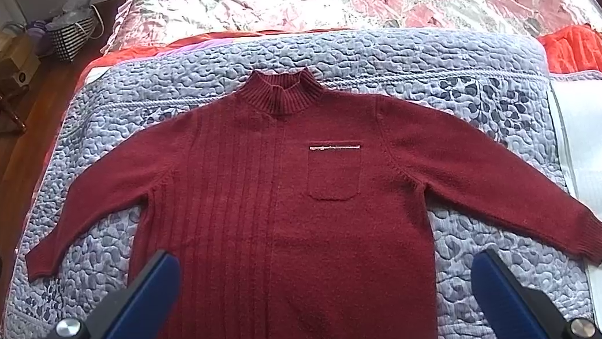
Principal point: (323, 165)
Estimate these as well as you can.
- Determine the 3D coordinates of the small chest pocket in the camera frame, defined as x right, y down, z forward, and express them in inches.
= 0.3, 0.4, 23.6
